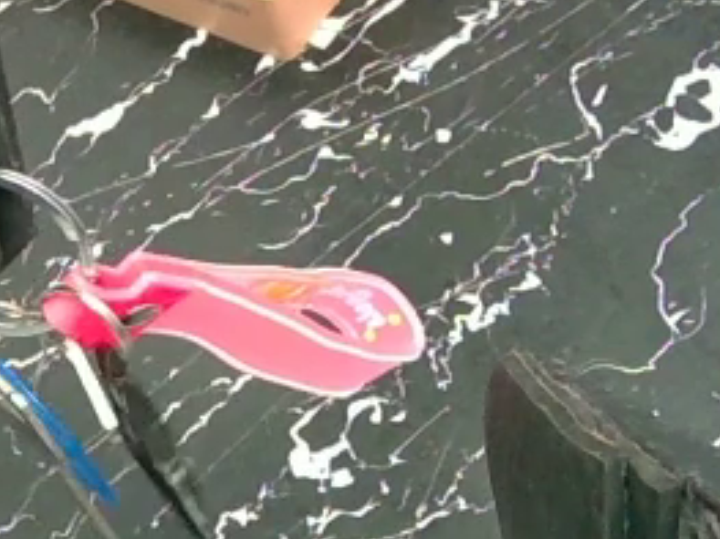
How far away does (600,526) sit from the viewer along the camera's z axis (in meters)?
0.110

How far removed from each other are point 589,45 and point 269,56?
0.138 metres

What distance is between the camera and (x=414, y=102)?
461mm

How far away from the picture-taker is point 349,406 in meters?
0.400

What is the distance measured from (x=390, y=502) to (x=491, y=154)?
0.148m

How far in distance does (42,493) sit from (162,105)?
181mm

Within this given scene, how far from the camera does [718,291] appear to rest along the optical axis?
1.323 ft

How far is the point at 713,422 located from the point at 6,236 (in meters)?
0.290

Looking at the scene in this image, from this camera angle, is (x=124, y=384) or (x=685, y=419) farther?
(x=685, y=419)

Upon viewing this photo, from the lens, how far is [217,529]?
38.4 centimetres

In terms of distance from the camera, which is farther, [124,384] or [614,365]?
[614,365]

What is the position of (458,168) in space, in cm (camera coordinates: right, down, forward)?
(3.9, -4.1, 44.3)

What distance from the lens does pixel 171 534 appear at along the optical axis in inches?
15.16

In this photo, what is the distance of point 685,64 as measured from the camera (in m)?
0.452

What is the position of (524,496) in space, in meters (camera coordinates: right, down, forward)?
(0.019, 0.027, 0.134)

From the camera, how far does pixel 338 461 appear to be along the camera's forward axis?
0.390m

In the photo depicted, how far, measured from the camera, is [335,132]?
0.460 m

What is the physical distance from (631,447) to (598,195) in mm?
331

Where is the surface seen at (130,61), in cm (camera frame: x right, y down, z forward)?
(-10.8, -9.8, 49.5)

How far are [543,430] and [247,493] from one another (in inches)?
10.88
